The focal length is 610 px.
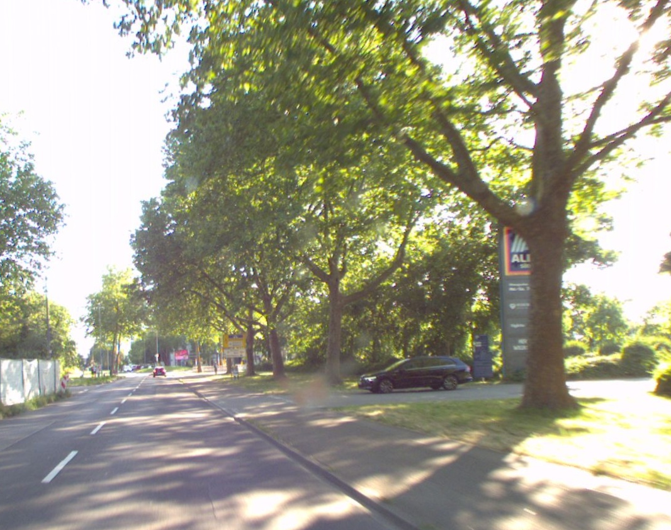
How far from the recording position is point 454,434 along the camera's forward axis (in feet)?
42.4

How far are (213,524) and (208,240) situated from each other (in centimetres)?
2805

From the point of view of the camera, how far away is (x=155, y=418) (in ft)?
59.9

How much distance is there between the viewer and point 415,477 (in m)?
8.55

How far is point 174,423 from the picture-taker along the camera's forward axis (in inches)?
661

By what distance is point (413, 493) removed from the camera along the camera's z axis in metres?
7.54

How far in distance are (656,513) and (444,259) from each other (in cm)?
3050

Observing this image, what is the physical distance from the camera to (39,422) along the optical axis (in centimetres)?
1765

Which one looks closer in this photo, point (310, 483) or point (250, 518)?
point (250, 518)

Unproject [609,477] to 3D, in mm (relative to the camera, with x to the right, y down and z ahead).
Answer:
(3129, 2567, 8262)

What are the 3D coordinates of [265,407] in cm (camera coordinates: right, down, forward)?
(-262, 513, 2229)

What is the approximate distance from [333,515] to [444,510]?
115 centimetres

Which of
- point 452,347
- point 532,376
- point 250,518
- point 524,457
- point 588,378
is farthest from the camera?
point 452,347

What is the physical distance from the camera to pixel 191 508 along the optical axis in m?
6.64

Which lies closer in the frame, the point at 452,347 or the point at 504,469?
the point at 504,469

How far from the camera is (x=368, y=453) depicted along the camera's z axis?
1077 cm

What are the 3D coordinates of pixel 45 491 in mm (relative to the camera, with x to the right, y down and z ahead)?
(-3804, 2927, 7148)

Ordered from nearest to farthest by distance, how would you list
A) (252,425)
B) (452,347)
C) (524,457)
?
(524,457)
(252,425)
(452,347)

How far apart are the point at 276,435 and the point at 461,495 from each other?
21.5 feet

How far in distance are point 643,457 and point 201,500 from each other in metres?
6.13

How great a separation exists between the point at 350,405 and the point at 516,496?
15105mm

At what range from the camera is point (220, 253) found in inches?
1397

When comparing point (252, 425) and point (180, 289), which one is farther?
point (180, 289)
